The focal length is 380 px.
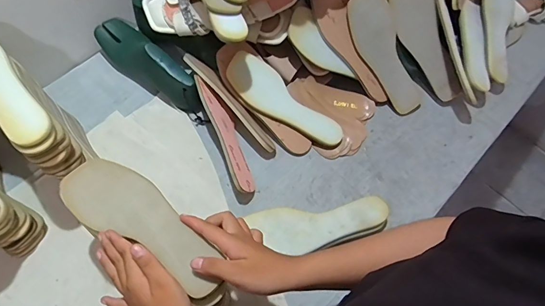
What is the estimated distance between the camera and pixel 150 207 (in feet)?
1.49

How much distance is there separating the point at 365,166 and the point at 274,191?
172 millimetres

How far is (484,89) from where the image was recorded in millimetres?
722

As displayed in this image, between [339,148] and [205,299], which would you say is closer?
[205,299]

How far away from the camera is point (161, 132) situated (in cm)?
68.4

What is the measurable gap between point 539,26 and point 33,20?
3.201 feet

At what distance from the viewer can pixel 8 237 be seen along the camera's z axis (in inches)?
21.24

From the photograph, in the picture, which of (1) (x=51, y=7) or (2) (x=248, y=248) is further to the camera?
(1) (x=51, y=7)

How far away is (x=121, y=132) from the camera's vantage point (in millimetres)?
668

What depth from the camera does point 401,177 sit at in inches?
26.50

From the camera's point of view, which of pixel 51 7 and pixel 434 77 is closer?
pixel 51 7

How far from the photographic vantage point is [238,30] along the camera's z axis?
58.5 centimetres

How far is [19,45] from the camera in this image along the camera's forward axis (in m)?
0.63

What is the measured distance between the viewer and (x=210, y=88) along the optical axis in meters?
0.66

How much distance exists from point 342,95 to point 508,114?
337mm

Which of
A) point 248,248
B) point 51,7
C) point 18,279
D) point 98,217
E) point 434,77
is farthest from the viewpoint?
point 434,77

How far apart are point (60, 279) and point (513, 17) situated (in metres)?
0.98

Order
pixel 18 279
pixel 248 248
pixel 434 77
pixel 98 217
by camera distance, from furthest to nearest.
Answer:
pixel 434 77 → pixel 18 279 → pixel 98 217 → pixel 248 248

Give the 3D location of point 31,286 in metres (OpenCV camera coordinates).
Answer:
(-0.361, 0.201, 0.566)

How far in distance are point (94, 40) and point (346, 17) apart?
1.546 ft

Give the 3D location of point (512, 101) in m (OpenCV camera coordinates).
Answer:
(0.489, -0.105, 0.765)

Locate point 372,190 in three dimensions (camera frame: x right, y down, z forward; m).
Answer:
(0.175, 0.067, 0.660)

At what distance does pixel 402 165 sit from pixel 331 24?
285 millimetres
